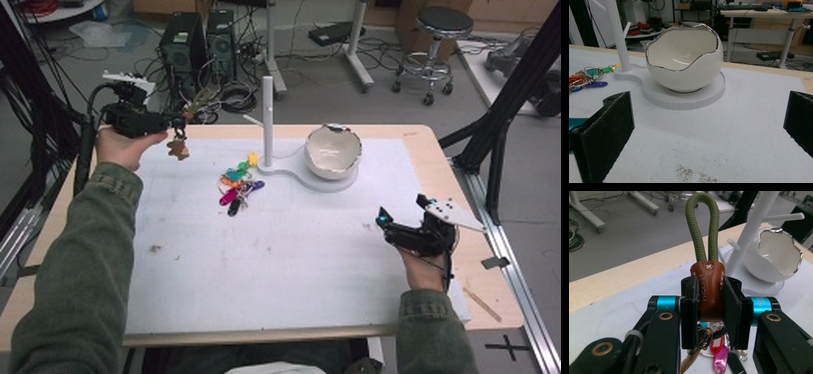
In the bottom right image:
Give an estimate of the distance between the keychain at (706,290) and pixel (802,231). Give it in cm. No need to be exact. Approx. 219 cm.
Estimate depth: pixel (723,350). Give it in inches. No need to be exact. Approx. 11 in.
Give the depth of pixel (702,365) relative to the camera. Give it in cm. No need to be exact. Approx. 26 cm.
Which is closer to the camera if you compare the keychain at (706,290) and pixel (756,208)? The keychain at (706,290).
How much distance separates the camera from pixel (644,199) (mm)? Approx. 1671 mm.
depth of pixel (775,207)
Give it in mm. Approx. 2480 mm.
